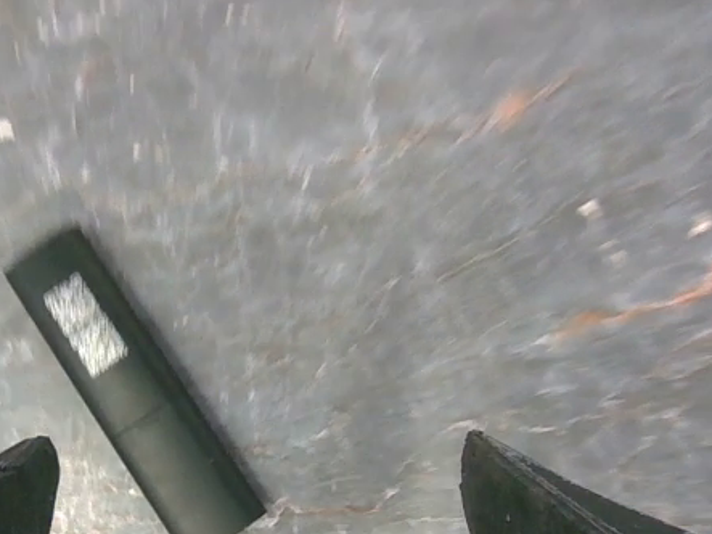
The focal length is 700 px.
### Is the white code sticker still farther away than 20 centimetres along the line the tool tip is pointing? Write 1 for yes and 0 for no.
0

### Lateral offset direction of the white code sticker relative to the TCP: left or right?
left

